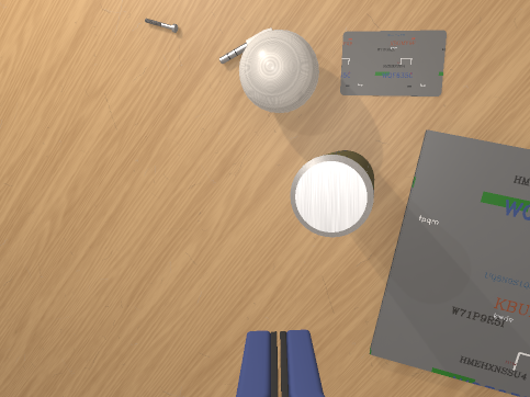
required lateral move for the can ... Right
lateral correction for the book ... Right 0.175 meters
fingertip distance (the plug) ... 0.324 meters
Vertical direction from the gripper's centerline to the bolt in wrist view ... Up
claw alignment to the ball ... Right 0.005 meters; up 0.032 meters
